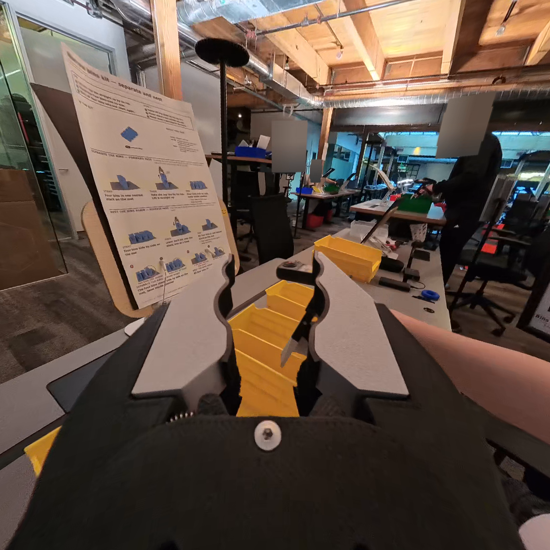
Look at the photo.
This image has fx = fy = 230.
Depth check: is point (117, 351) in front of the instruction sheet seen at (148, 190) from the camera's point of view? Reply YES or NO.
YES
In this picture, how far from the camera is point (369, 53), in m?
4.059 meters
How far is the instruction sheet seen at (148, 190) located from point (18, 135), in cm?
375.1 centimeters
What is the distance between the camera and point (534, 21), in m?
3.444 meters
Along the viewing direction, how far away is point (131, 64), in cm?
363.9 centimeters
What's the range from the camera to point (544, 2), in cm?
310.5 centimeters
